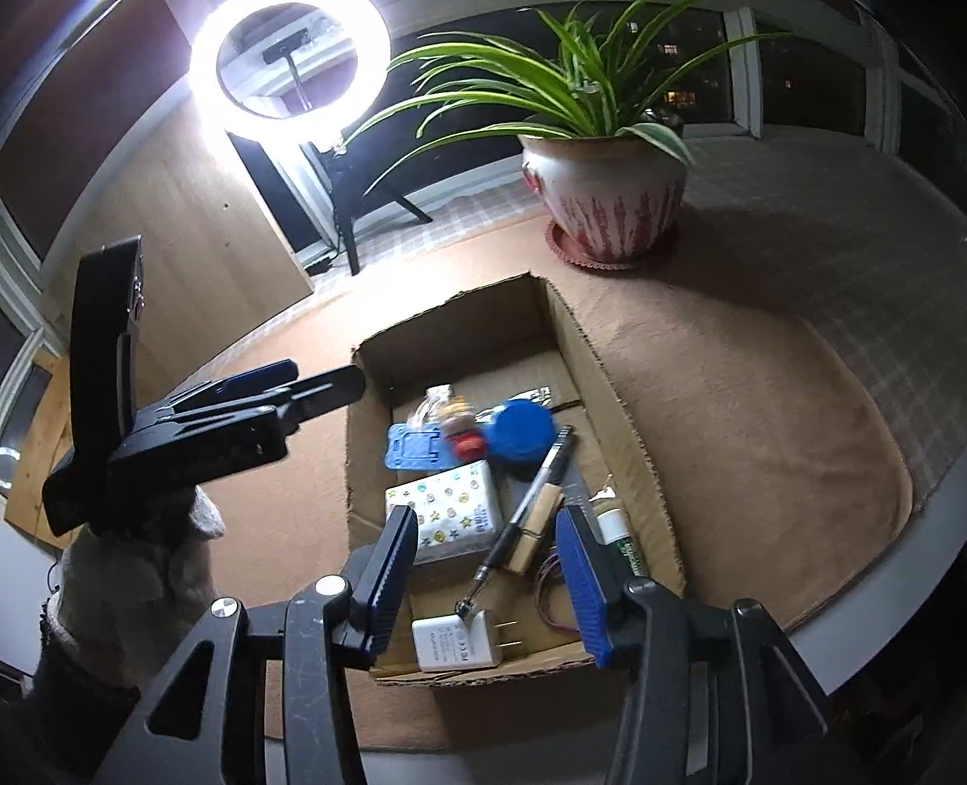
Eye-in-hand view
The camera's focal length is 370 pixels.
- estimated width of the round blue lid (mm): 46
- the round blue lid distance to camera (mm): 255
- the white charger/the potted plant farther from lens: potted plant
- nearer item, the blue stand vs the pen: pen
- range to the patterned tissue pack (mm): 229
